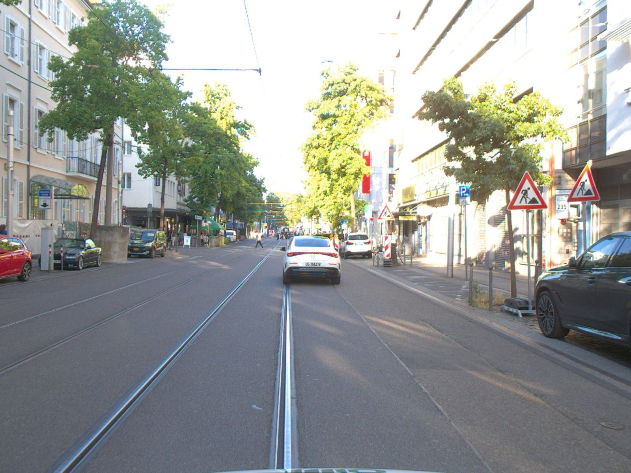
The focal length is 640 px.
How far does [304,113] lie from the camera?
2031 inches

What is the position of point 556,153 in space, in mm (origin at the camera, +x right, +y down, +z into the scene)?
(8255, -2699, 22005)

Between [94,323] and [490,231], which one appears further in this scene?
[490,231]

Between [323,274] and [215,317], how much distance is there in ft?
24.6

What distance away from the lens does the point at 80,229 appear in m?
40.0

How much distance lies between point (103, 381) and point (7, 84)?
2926cm

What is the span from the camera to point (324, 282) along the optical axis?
67.7ft

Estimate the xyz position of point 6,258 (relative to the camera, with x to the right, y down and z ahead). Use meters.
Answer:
(-9.39, 0.65, 19.17)

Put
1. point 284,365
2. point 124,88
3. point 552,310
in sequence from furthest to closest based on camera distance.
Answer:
point 124,88 → point 552,310 → point 284,365

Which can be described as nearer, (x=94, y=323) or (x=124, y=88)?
(x=94, y=323)

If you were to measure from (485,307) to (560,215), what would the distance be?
30.4 feet

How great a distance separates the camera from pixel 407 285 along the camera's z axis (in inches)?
808

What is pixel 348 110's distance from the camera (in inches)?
1989

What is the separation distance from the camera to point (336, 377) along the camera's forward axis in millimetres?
6898

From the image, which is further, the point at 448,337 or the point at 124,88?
the point at 124,88

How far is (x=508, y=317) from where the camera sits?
12.7 meters

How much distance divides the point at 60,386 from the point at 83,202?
128 feet

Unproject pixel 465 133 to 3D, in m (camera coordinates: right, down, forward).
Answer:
(3.54, -2.32, 15.09)

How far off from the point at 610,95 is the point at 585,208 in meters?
4.52

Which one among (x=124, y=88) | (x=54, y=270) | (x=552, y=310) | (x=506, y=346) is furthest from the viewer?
(x=124, y=88)

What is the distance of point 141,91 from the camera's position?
30.4 metres

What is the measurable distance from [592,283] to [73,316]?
343 inches

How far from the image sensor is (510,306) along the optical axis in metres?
13.4
